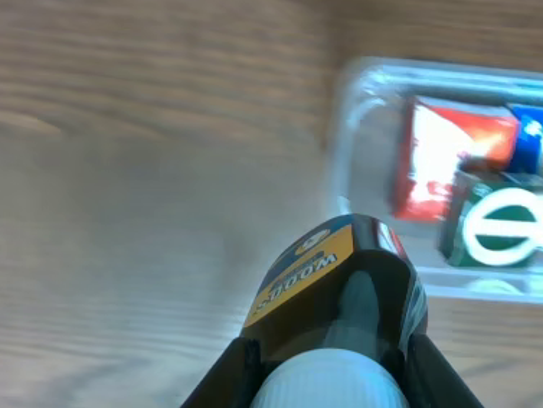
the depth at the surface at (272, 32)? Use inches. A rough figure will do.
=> 14 inches
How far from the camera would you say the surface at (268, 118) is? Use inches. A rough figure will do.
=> 14 inches
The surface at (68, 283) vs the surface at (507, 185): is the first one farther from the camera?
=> Yes
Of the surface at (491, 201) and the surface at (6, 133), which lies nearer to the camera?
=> The surface at (491, 201)
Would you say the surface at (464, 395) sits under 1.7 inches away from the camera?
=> No
